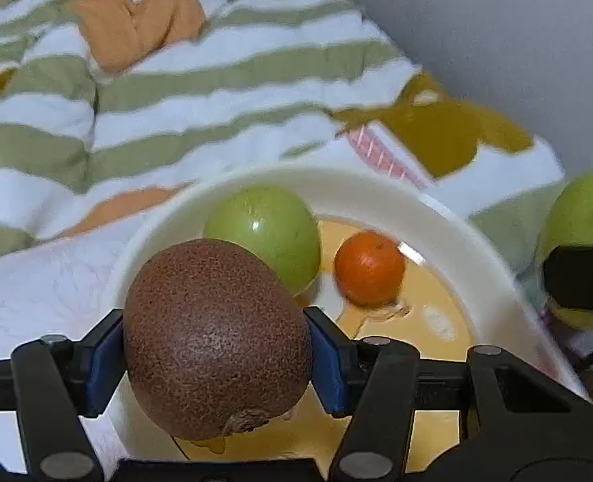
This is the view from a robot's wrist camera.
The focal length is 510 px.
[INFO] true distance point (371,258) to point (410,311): 4.1 cm
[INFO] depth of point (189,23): 73.3 cm
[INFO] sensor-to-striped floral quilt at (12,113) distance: 50.8 cm
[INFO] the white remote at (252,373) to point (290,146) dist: can't see any white remote
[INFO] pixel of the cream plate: (480,248)
